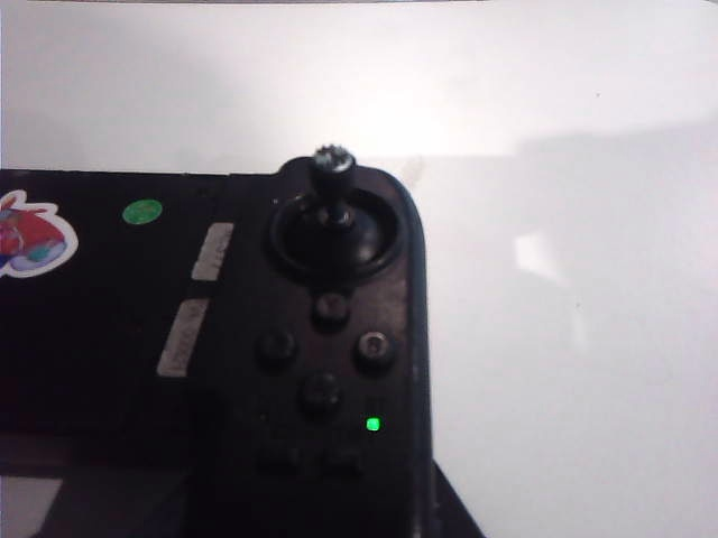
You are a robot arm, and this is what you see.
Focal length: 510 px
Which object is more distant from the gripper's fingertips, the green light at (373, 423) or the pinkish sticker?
the pinkish sticker
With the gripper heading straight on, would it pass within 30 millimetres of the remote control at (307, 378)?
yes
